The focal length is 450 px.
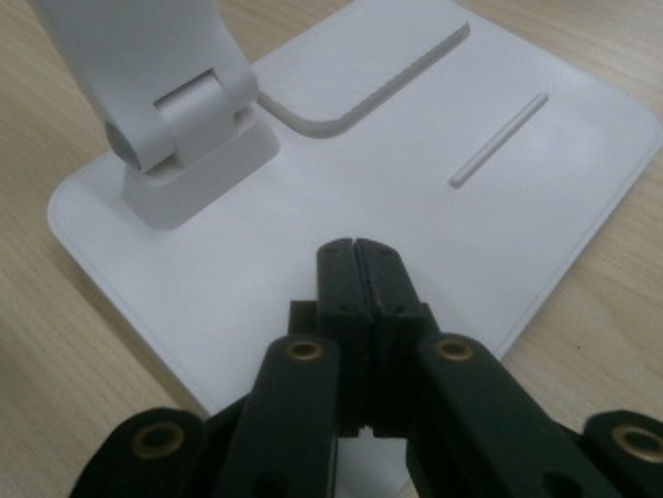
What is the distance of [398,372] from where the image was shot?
0.251 feet

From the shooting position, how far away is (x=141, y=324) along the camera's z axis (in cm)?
11.0

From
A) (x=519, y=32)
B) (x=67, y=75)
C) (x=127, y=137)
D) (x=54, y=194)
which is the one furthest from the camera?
(x=519, y=32)

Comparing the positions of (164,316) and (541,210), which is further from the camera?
(541,210)

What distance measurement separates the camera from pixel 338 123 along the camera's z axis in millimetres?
144

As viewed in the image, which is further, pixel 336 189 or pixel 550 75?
pixel 550 75

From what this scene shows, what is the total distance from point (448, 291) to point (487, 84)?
83mm

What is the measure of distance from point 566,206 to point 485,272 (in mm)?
36

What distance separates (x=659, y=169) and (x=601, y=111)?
31 millimetres

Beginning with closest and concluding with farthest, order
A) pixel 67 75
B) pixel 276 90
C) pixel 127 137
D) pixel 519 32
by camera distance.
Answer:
pixel 127 137, pixel 276 90, pixel 67 75, pixel 519 32

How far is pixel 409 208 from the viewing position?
0.435 ft

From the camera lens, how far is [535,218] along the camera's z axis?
0.436ft

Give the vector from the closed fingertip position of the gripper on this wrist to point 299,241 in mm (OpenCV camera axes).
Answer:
(-13, -8, 12)

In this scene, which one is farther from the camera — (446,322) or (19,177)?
(19,177)

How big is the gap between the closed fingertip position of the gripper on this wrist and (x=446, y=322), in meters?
0.028

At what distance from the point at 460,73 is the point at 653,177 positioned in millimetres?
76

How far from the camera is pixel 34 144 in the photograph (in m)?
0.160

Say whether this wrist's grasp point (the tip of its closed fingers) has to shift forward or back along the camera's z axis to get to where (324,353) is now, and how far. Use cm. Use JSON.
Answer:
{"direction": "back", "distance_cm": 4.4}

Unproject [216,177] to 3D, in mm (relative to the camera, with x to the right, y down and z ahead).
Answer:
(-33, -21, 129)

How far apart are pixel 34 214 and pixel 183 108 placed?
7.3cm

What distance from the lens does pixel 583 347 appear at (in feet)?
0.414

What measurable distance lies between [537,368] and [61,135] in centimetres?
17.7

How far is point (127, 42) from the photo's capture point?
0.324 ft

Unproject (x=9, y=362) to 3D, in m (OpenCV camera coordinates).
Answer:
(-0.088, 0.031, 0.118)

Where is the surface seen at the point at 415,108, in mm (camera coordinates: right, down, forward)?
(28, -47, 152)

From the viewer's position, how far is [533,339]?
127 millimetres

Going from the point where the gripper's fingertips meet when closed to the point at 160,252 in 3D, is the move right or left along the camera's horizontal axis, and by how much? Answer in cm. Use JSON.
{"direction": "left", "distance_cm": 5.1}
